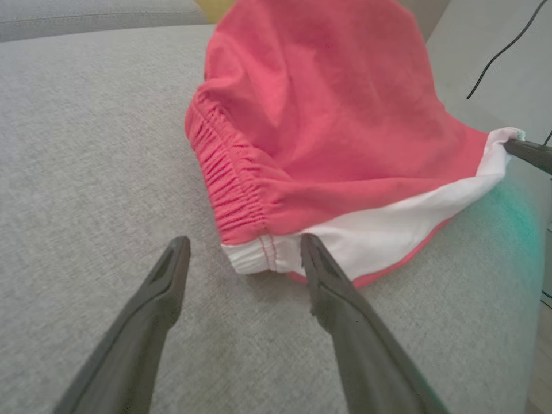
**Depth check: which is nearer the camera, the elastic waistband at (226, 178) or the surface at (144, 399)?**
The surface at (144, 399)

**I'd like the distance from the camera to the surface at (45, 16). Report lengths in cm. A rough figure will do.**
37 cm

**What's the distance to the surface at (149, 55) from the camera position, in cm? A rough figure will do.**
25 cm

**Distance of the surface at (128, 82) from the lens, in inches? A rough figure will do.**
8 in

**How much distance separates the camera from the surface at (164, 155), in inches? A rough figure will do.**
6 in

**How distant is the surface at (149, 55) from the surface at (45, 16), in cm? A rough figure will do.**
29 cm

